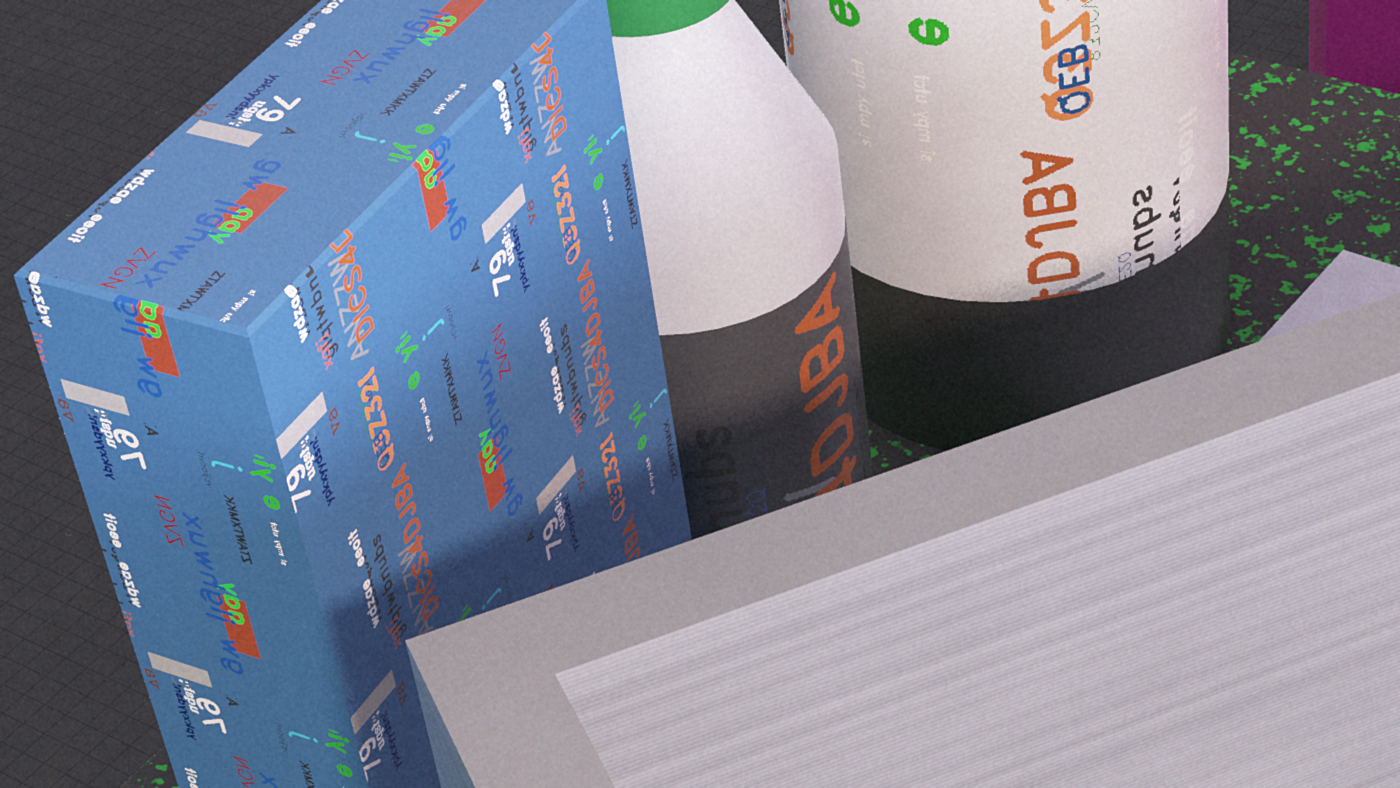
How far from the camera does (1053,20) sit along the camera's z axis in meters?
0.55

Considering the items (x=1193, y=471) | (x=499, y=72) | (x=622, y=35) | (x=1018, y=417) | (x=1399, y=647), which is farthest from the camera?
(x=1018, y=417)

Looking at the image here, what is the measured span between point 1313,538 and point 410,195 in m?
0.13

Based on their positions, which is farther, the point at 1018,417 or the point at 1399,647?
the point at 1018,417

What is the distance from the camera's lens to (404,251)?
39.9 centimetres

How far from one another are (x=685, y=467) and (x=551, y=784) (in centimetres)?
20.7

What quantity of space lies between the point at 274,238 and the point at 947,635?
0.10 meters

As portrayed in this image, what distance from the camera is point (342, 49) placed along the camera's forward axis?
42.2cm

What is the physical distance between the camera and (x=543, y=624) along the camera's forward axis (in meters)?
0.33

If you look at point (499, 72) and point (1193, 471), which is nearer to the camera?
point (1193, 471)

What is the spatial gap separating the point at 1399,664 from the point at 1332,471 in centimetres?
3.8

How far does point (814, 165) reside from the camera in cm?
50.1

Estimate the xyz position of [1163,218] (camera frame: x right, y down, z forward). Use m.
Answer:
(0.091, -0.034, 0.584)

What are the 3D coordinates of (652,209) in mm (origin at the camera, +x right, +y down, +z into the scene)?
(-8, -30, 490)

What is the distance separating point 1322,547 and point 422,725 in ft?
0.45

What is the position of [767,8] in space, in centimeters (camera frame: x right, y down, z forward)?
(5.8, -32.9, 254.7)

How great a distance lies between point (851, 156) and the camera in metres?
0.58

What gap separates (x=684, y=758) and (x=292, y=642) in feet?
0.28

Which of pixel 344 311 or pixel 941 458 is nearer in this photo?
pixel 941 458

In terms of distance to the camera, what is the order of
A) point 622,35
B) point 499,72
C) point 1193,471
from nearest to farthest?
point 1193,471 → point 499,72 → point 622,35

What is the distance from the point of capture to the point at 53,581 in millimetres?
2064

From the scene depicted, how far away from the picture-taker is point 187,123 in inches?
16.21

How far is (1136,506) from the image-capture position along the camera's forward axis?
347 mm
